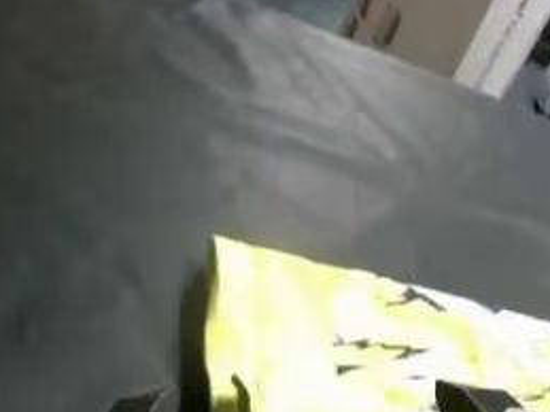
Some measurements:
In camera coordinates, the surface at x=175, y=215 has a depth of 32.3 cm.
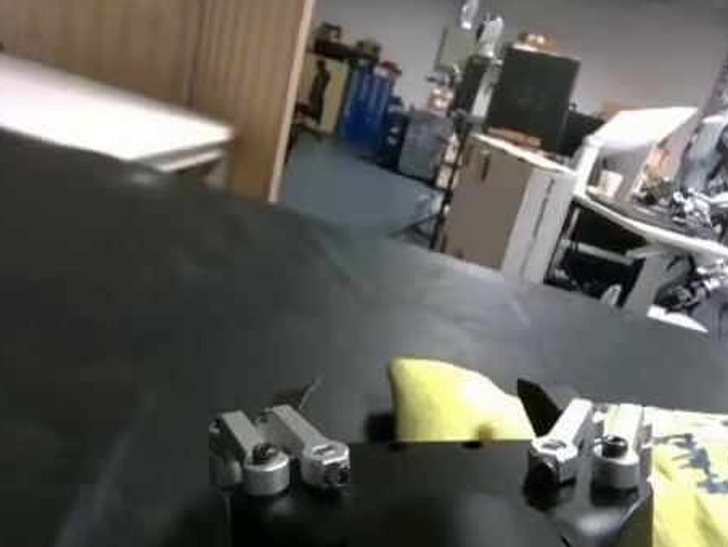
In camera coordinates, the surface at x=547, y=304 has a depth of 52.1 cm.
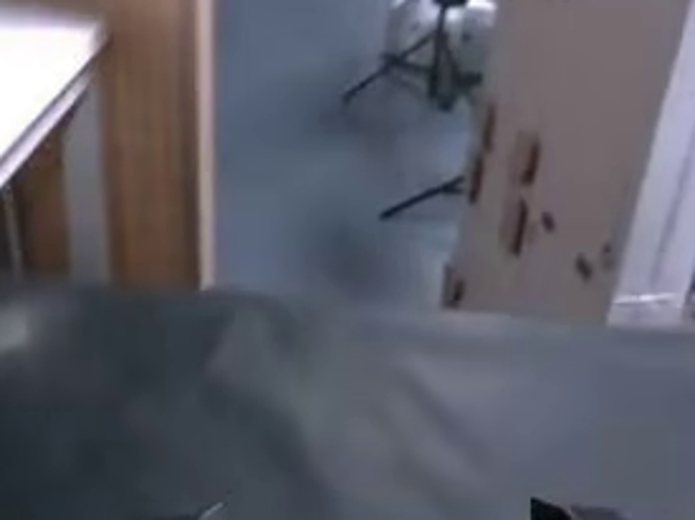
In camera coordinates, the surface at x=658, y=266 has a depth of 110.1 cm.
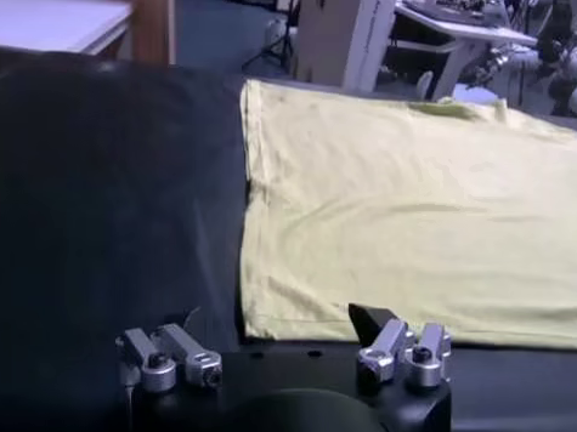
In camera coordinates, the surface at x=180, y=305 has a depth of 26.1 cm.
